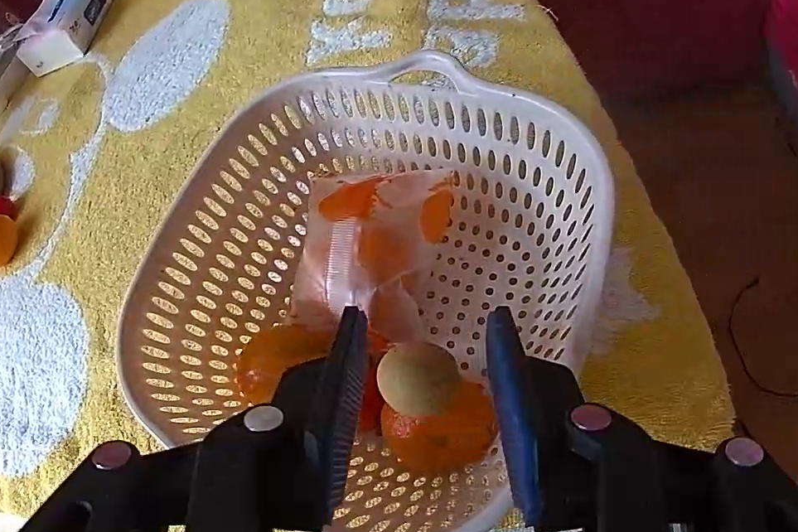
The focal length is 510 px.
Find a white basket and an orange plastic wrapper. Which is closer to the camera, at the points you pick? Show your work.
White basket: at (526, 241), depth ≈ 21.6 cm
Orange plastic wrapper: at (374, 230), depth ≈ 19.0 cm
Comparison: 19.0 < 21.6
Closer to the camera: orange plastic wrapper
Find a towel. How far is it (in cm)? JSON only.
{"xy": [2, 391], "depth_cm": 25.5}
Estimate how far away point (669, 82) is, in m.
1.05
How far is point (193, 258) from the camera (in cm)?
20.3
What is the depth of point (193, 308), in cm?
20.2
